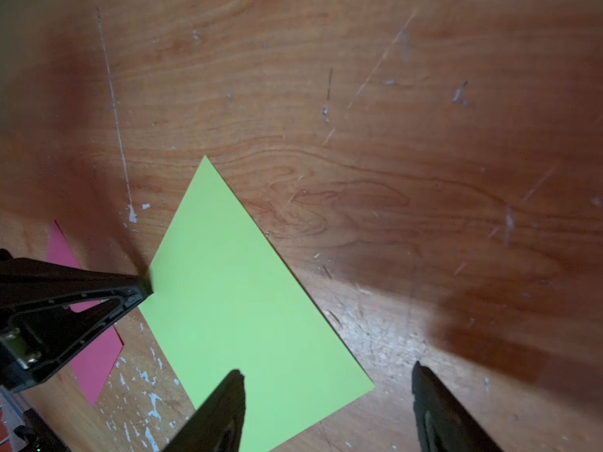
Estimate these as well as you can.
**Question:** How far do I need to slide sideways to line up with the pink paper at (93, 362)?
A. 10.1 inches right B. 10.1 inches left
**Answer:** B. 10.1 inches left

**Question:** Along the approach direction, how far is the pink paper past the fingertips?
A. 5.2 inches B. 0.6 inches C. 1.2 inches D. 2.5 inches
**Answer:** A. 5.2 inches

